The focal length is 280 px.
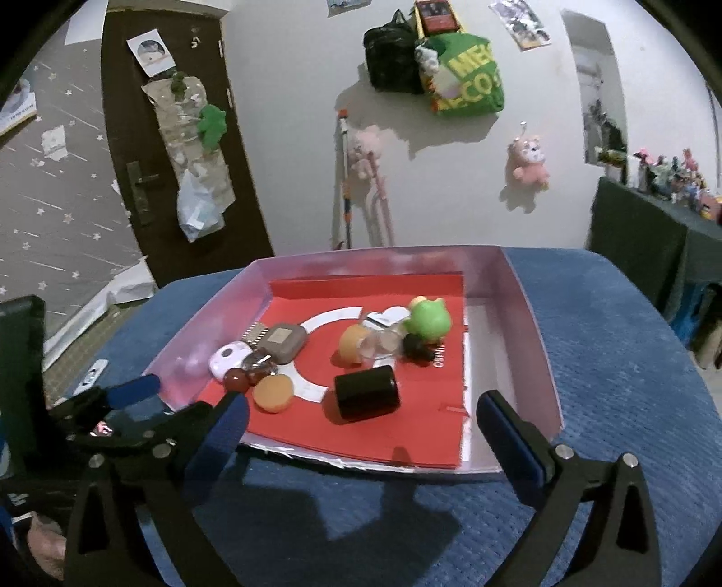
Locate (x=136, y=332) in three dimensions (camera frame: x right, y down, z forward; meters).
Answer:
(-0.442, 0.037, 0.410)

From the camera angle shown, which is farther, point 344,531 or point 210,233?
point 210,233

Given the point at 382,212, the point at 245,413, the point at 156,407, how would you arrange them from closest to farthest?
the point at 245,413 → the point at 156,407 → the point at 382,212

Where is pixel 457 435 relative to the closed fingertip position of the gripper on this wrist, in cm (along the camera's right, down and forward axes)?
(6.6, 4.9, 4.4)

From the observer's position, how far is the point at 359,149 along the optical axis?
1.064 m

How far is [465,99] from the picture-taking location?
0.781 meters

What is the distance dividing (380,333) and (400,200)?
1180mm

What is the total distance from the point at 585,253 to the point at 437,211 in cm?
97.5

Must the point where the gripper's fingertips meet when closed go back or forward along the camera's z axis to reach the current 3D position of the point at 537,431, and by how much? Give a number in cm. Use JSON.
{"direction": "back", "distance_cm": 5.6}

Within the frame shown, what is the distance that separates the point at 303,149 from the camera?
1210 millimetres

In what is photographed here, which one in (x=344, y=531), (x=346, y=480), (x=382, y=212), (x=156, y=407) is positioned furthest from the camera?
(x=382, y=212)

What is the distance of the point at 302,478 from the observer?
0.174 m

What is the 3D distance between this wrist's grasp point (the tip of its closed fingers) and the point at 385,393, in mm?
66

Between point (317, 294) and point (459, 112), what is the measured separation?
1032 millimetres

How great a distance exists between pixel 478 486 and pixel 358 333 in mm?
162

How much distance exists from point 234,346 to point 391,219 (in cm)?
121.0

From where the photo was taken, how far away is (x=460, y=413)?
18.8cm

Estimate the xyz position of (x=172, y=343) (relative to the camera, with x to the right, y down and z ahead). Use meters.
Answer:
(-0.189, 0.030, 0.229)

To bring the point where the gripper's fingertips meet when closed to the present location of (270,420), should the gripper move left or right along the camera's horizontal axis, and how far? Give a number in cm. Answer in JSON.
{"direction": "left", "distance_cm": 8.0}

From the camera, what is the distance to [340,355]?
0.911 ft

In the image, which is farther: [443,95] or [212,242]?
[212,242]

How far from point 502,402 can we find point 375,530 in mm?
120

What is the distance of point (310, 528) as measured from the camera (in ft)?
0.461

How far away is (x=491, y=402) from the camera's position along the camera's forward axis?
0.310 ft

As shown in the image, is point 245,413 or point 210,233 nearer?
point 245,413

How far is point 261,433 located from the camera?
20.8cm

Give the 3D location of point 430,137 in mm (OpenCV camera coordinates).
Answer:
(311, -791, 1038)
